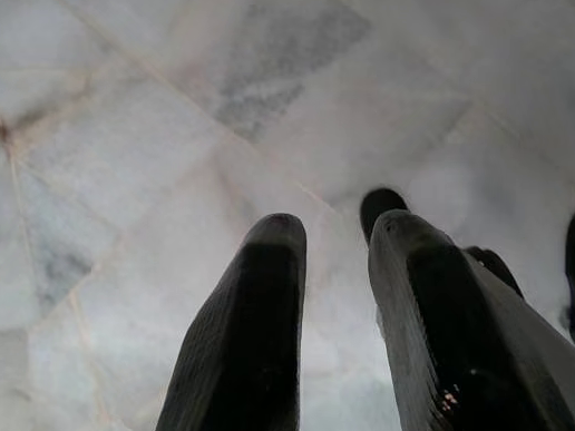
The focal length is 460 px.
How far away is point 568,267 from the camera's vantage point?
0.618m

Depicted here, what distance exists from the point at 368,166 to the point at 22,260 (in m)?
0.574

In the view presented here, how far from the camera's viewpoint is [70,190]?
0.730 metres

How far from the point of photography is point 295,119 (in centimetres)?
67.1

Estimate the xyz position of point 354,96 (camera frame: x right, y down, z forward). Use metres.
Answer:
(0.100, -0.177, 0.657)

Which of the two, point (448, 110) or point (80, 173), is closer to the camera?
point (448, 110)

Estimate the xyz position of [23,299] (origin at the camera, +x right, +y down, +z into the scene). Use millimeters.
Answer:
(-428, 135, 751)

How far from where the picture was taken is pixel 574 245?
24.14 inches

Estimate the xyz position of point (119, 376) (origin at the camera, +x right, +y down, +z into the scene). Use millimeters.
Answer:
(-265, 255, 731)

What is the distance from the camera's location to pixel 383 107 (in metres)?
0.651

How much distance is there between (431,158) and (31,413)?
0.754 m

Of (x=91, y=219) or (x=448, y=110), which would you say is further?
(x=91, y=219)

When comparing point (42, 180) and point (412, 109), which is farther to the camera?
point (42, 180)

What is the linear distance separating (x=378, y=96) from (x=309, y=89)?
0.338 feet

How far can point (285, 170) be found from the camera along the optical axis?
67.6cm

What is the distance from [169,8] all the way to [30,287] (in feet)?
1.645

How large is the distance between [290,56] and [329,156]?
163 millimetres

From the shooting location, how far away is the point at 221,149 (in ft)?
2.261

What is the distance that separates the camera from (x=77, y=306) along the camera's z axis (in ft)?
2.417

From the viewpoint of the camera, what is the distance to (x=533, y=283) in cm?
63.1

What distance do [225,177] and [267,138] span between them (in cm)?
8.8
